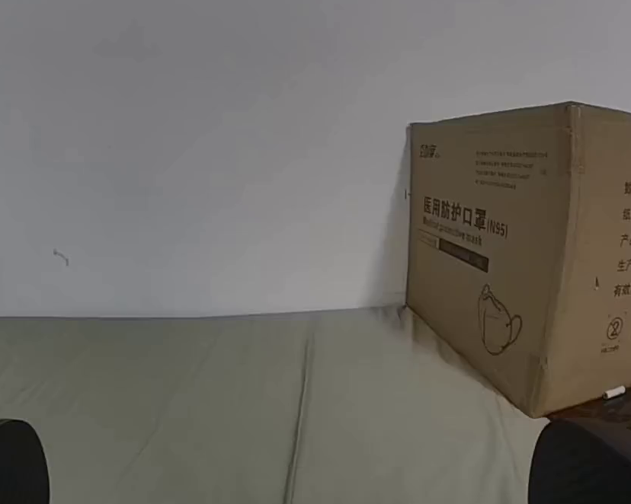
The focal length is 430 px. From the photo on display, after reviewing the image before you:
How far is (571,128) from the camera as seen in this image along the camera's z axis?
54.1 cm

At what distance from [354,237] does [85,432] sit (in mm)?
800

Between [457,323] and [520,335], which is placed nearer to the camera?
[520,335]

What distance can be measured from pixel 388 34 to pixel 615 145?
68.5 cm

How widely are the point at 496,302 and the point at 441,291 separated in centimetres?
23.6

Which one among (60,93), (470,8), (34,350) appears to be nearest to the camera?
(34,350)

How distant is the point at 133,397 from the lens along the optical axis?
679 millimetres

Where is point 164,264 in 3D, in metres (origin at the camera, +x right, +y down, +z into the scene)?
(-0.382, 0.035, 1.061)

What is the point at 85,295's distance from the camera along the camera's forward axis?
3.395 feet

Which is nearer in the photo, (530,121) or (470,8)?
(530,121)

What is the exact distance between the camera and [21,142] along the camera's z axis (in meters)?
0.917

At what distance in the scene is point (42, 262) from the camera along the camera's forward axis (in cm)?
99.2

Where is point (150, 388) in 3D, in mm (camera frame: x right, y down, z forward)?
(-291, 248, 716)

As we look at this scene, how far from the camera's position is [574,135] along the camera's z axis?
1.774ft

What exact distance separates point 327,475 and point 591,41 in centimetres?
145.2

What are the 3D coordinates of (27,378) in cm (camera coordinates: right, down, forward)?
(-54.4, 25.3, 68.8)

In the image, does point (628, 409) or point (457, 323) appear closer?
point (628, 409)

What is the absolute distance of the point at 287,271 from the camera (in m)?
1.129

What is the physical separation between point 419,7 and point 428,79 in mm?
203

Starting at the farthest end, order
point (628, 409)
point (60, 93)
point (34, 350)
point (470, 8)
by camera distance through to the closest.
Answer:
point (470, 8), point (60, 93), point (34, 350), point (628, 409)

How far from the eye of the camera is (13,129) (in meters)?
0.904

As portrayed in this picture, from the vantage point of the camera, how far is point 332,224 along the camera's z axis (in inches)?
44.34

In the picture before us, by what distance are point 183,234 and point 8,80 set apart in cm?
63.2
